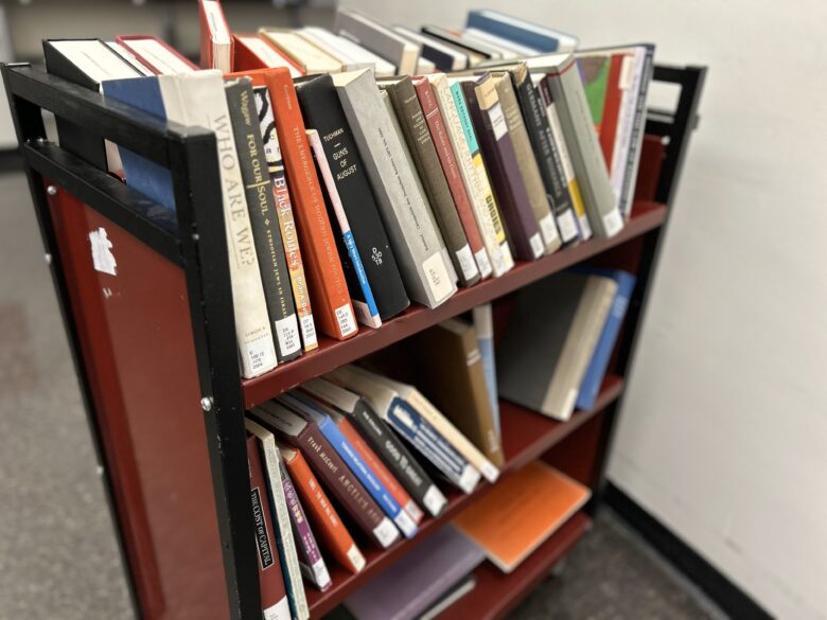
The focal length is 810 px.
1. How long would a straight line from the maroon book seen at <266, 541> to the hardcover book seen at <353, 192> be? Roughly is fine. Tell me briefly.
The distance is about 0.34 m.
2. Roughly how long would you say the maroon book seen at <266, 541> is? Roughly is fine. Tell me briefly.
Around 0.18 m long.
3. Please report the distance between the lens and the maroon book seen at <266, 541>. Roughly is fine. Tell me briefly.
Approximately 0.78 m.
